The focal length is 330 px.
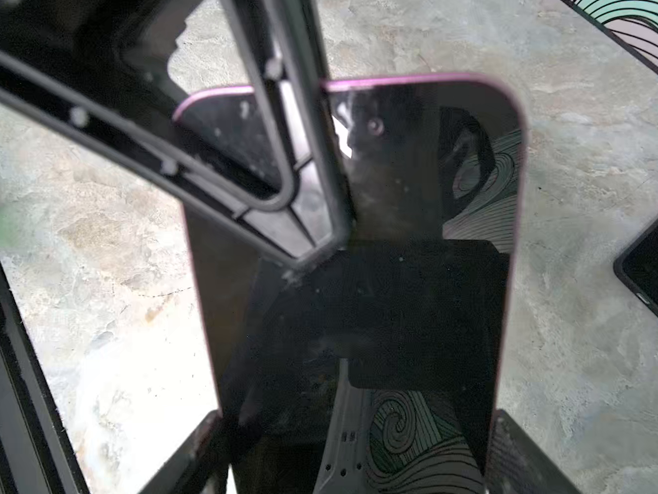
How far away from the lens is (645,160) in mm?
338

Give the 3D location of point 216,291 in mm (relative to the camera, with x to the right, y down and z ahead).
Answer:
(-24, 9, 77)

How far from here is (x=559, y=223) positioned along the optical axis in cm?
32.4

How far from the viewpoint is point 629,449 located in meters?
0.261

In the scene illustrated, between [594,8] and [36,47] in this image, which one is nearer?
[36,47]

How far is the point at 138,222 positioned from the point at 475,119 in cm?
37.4

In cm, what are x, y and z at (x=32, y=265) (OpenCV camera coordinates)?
(-29.0, 1.6, 35.5)

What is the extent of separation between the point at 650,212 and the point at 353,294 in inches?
16.20

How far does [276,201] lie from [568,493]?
2.83 inches

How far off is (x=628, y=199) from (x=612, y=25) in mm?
257

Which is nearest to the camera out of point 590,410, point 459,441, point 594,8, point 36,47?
point 36,47

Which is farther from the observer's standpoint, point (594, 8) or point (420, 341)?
point (594, 8)

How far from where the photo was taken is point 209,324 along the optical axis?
8.0 centimetres

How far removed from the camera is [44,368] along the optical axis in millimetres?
322

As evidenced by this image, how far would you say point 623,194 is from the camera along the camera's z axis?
0.328 metres

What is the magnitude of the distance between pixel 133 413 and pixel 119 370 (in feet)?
0.122

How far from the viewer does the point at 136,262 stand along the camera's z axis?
0.347 meters

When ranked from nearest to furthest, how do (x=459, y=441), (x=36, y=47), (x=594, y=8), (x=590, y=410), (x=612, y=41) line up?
(x=36, y=47) < (x=459, y=441) < (x=590, y=410) < (x=612, y=41) < (x=594, y=8)

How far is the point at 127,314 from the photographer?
1.087 feet

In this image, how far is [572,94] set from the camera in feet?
1.217

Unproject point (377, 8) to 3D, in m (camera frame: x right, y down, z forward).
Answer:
(0.065, -0.296, 0.433)

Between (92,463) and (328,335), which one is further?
(92,463)

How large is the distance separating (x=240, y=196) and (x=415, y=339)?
0.047 meters
